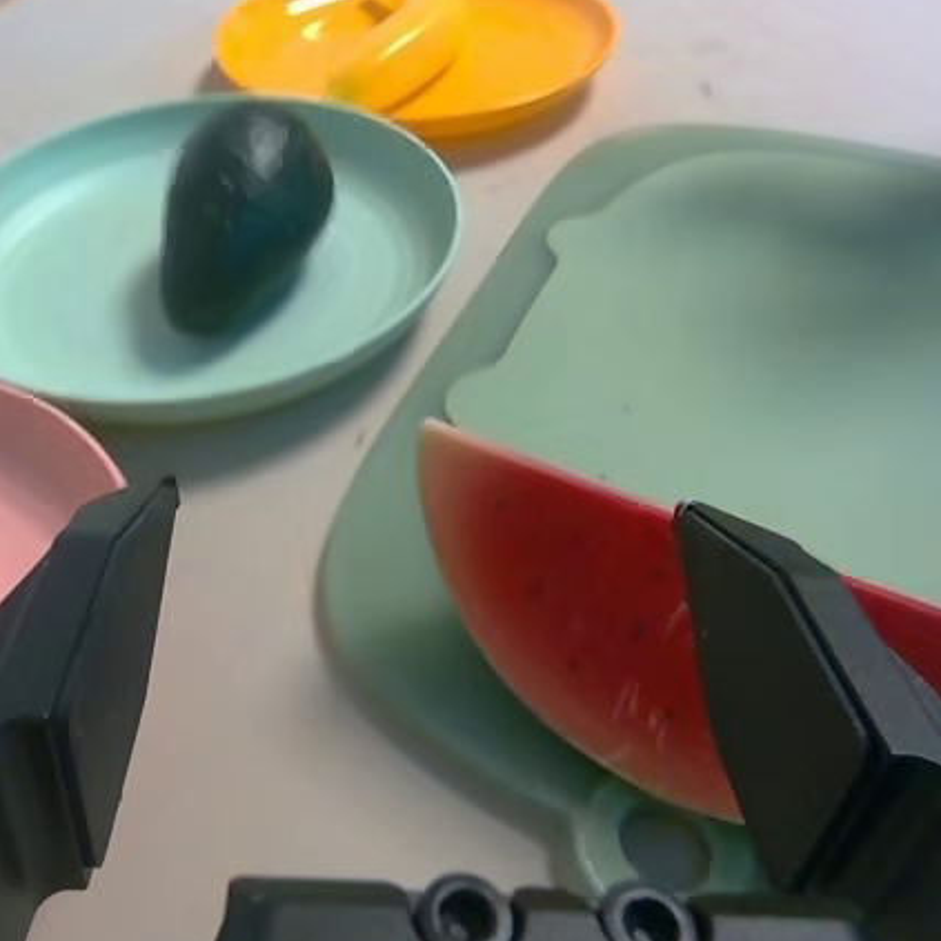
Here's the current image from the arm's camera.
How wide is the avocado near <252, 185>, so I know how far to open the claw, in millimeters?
Approx. 52 millimeters
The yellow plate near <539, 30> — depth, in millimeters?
Approx. 464 millimeters
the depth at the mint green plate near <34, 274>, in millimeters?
Approx. 344 millimeters
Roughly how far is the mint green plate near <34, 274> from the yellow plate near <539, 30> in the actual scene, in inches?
Approx. 11.8 inches
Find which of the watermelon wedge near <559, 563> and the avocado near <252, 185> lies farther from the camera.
The avocado
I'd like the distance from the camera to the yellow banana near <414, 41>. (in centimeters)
Approx. 42.6 centimeters
